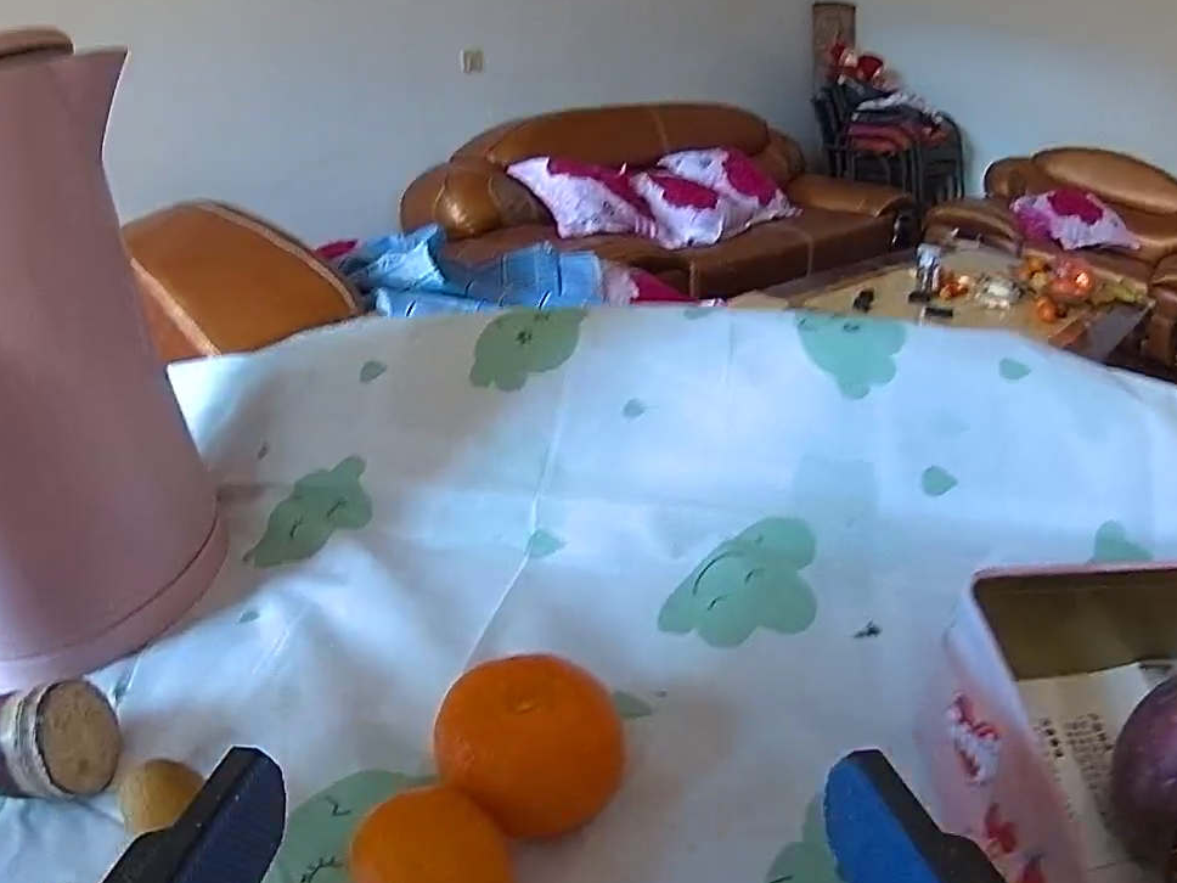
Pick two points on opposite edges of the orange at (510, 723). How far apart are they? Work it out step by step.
True size ≈ 4.7 cm
Edge pixels: (457, 680), (608, 802)
Size in pixels = √((608 - 457)² + (802 - 680)²) = 194 px
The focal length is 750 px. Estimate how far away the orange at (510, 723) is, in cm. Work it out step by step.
Distance = focal length · true size / size in pixels = 750 · 4.7 / 194 = 18.2 cm
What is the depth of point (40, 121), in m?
0.172
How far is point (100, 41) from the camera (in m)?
1.547
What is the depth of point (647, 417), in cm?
28.4
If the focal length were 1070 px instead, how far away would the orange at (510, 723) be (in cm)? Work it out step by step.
Distance = focal length · true size / size in pixels = 1070 · 4.7 / 194 = 25.9 cm
